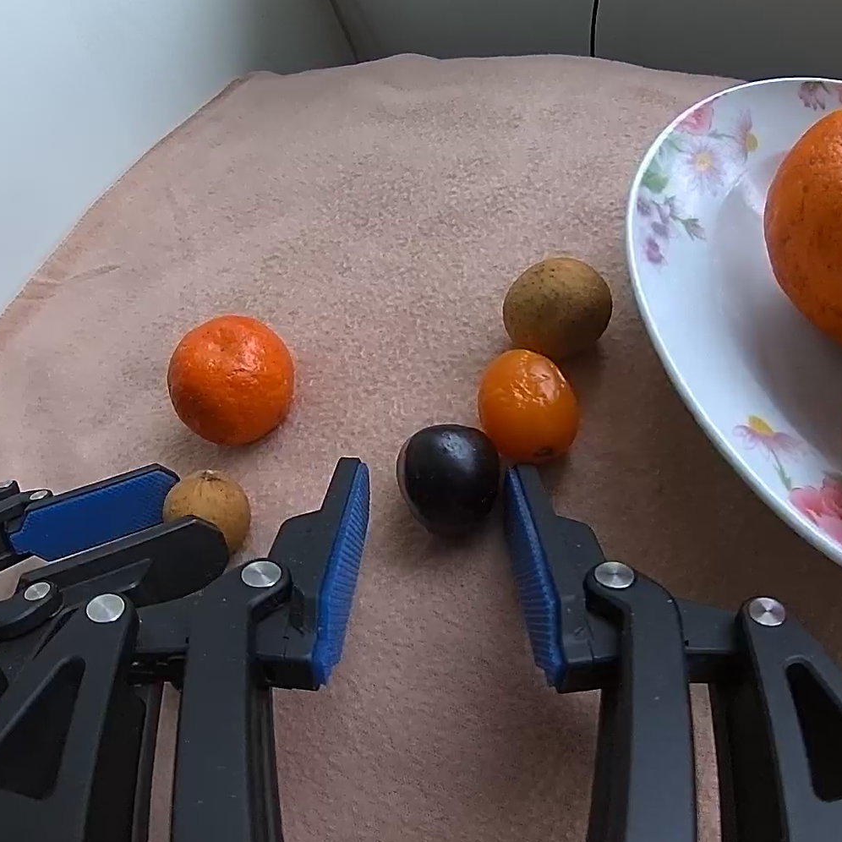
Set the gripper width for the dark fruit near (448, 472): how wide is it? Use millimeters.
approximately 23 mm
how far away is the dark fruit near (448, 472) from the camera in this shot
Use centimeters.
approximately 11.1 cm
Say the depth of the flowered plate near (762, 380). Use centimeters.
approximately 10.5 cm
